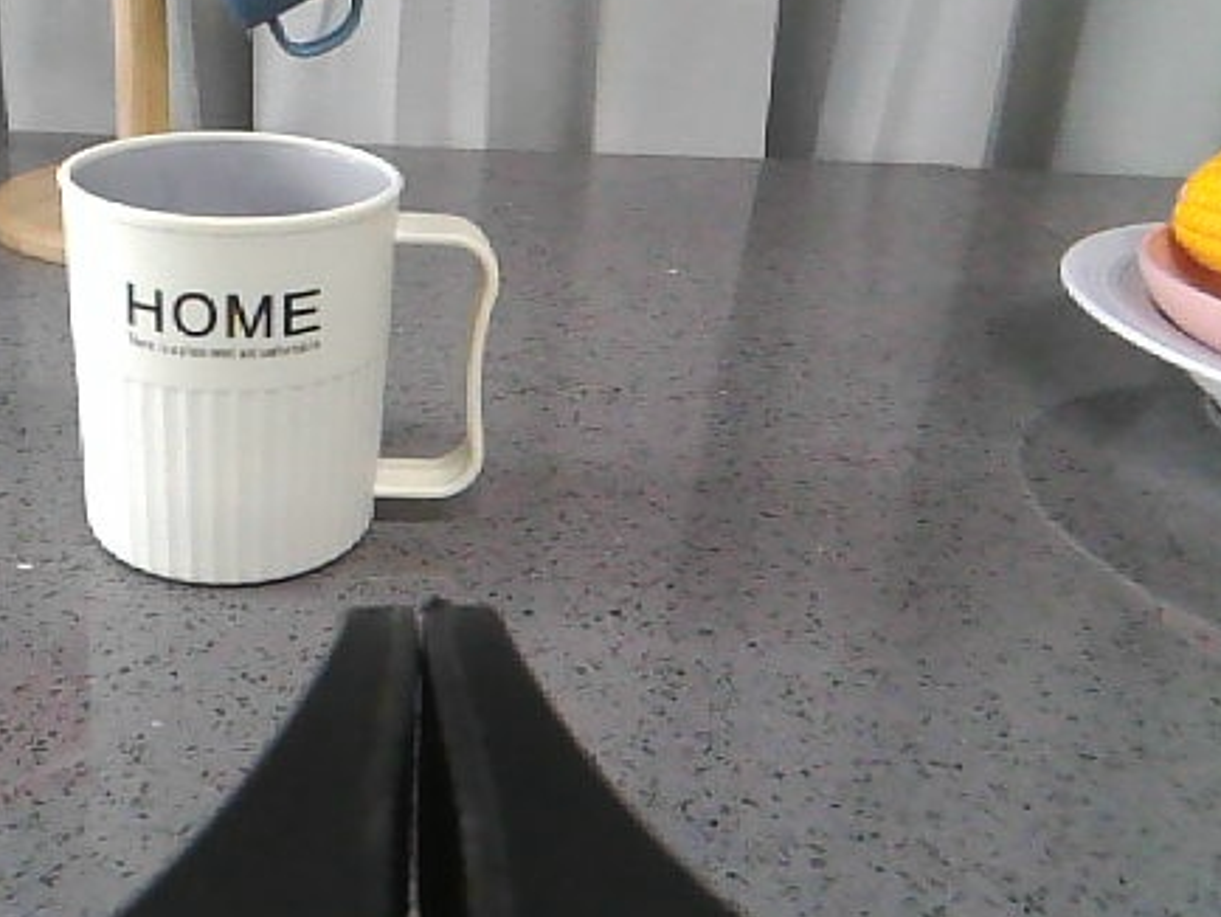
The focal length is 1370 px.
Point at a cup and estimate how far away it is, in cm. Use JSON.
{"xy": [226, 251], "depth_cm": 30.2}
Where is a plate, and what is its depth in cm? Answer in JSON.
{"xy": [1101, 271], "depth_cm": 48.8}
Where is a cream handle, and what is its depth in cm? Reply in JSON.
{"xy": [406, 476], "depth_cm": 36.9}
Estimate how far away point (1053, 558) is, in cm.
37.3
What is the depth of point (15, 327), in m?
0.49
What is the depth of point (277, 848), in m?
0.08
